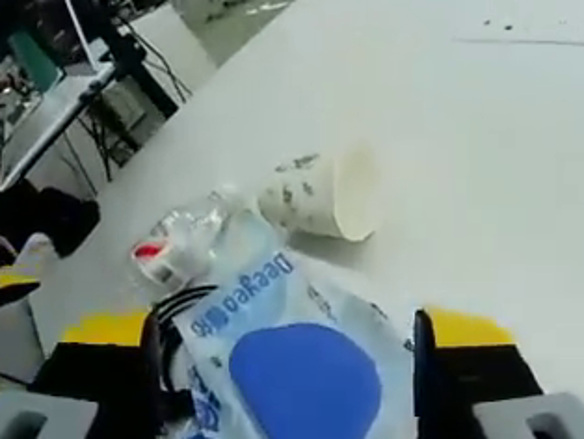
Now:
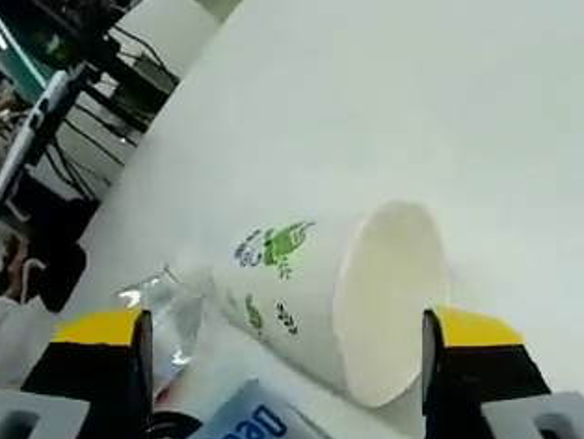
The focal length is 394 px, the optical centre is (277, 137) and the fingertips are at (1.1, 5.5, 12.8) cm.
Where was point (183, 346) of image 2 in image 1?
[219, 242]
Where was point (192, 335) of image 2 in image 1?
[224, 236]
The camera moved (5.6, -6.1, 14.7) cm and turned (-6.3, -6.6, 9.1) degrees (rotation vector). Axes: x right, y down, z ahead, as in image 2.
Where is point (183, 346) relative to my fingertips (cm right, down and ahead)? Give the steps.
Match in image 1: (219, 242)
Lens distortion: too large to triangulate
Estimated depth ≈ 20.1 cm
Right of the camera ≈ -5.5 cm
Down from the camera ≈ 12.2 cm
From the fingertips = (right, down, depth) − fingertips = (-5.5, 12.2, 20.1) − (1.1, 5.5, 12.8) = (-6.6, 6.7, 7.3) cm
Between the fingers? no
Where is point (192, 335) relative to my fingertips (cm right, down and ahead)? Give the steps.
Match in image 1: (224, 236)
Lens distortion: too large to triangulate
Estimated depth ≈ 21.3 cm
Right of the camera ≈ -5.2 cm
Down from the camera ≈ 12.0 cm
From the fingertips = (right, down, depth) − fingertips = (-5.2, 12.0, 21.3) − (1.1, 5.5, 12.8) = (-6.3, 6.5, 8.5) cm
Between the fingers? no
